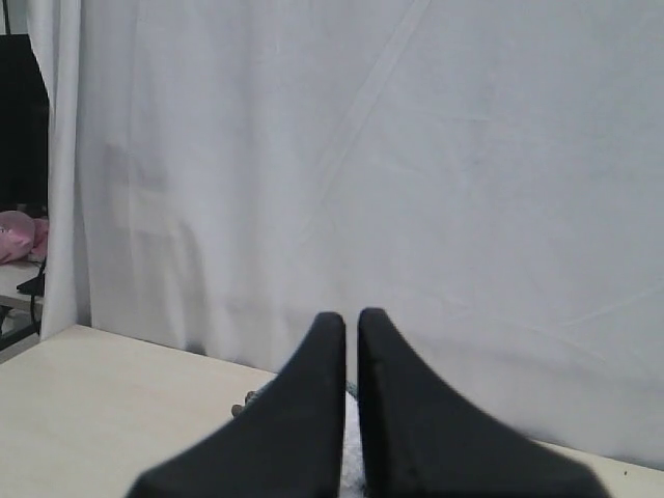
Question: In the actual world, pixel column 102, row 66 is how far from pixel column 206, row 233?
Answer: 12 inches.

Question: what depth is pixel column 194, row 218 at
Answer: 33 inches.

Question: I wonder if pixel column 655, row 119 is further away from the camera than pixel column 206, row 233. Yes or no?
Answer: No.

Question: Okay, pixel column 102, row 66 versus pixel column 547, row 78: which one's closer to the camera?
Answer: Pixel column 547, row 78.

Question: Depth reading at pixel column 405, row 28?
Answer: 26 inches.

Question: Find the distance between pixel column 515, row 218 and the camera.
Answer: 27 inches.

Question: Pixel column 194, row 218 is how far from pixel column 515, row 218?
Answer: 19 inches.

